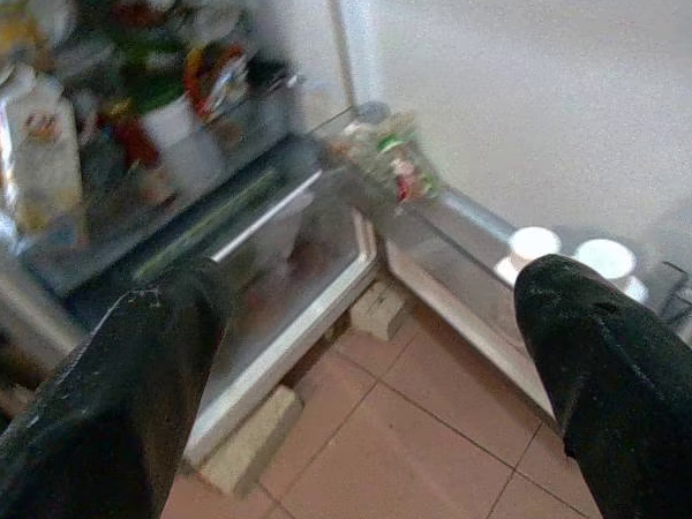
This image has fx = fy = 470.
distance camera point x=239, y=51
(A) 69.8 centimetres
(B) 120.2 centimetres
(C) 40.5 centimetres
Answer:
A
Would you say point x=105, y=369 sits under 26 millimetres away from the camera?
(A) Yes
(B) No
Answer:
B
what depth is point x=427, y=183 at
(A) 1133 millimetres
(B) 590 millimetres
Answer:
B
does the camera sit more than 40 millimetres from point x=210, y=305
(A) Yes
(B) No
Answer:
A
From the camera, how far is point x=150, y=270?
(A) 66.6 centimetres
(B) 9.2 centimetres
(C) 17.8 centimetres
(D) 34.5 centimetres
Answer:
A
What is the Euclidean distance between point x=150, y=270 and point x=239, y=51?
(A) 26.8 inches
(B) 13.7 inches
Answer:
B
